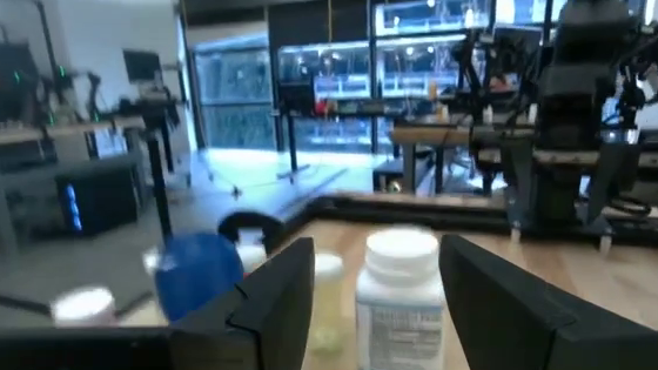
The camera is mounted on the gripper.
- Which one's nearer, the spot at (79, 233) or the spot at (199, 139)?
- The spot at (79, 233)
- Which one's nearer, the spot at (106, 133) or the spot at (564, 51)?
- The spot at (564, 51)
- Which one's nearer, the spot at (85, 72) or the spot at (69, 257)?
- The spot at (69, 257)
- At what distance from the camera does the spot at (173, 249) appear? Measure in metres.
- 0.18 metres
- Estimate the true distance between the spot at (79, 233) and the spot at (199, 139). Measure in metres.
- 2.26 metres
